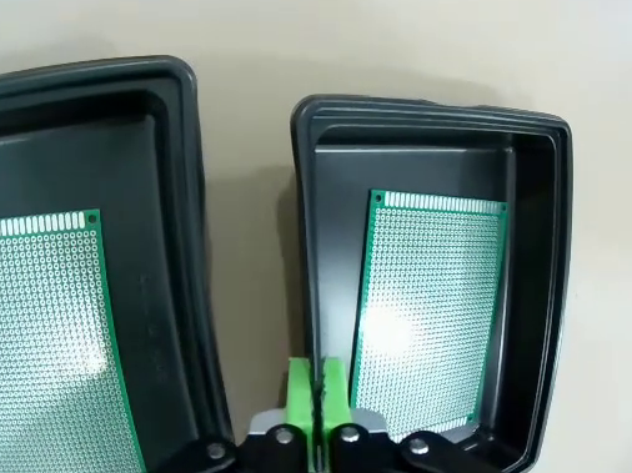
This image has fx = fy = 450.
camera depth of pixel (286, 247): 6.8 inches
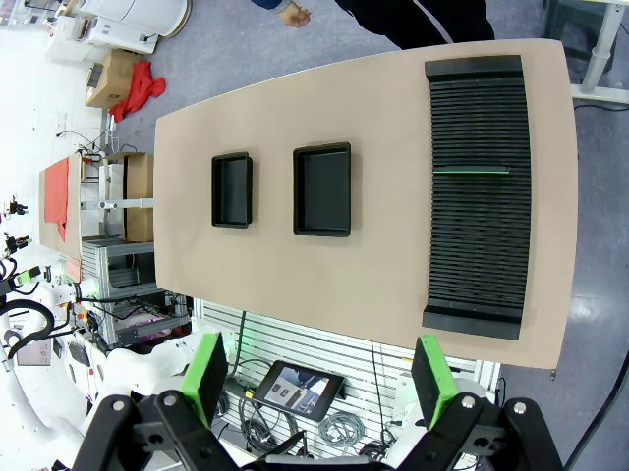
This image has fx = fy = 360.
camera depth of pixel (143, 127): 106.9 inches
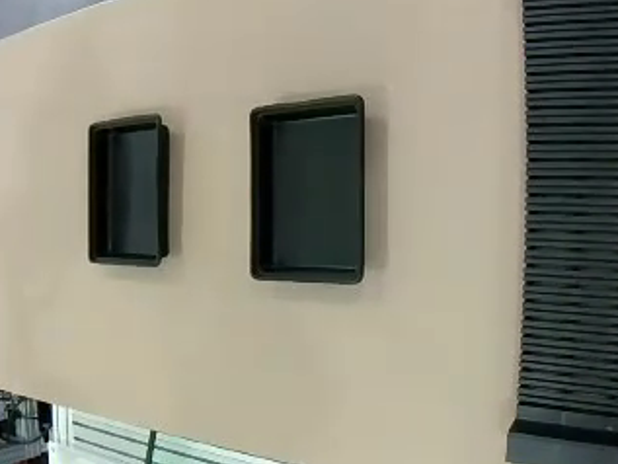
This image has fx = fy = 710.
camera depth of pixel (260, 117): 29.9 inches
